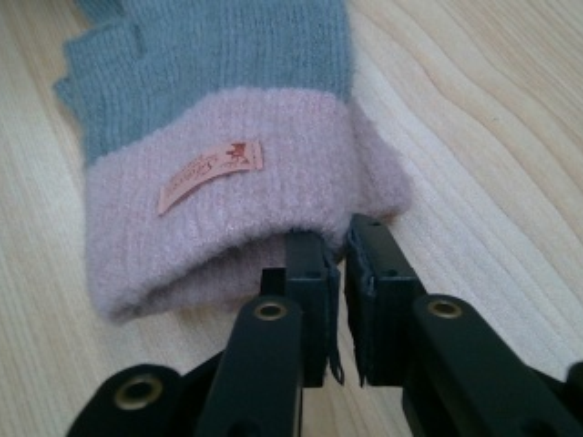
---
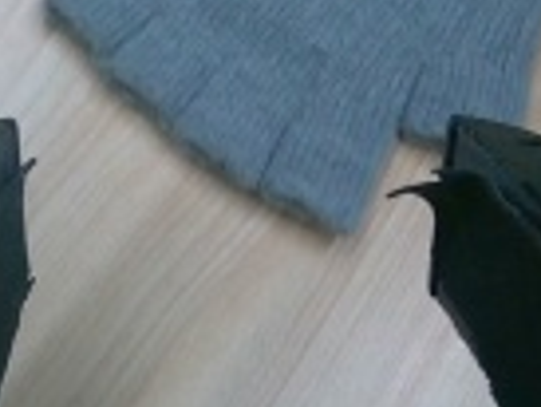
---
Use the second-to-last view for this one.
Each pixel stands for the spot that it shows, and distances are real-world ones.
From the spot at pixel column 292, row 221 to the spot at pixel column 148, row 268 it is 3.5cm.
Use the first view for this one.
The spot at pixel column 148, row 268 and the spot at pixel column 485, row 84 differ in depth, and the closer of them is the spot at pixel column 148, row 268.
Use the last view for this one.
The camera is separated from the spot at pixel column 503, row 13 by 24.4cm.
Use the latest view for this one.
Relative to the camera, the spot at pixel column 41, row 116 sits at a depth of 19.7cm.
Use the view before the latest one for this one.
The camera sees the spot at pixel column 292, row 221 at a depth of 9.0cm.
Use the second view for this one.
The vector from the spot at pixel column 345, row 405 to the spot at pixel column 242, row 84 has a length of 7.9cm.
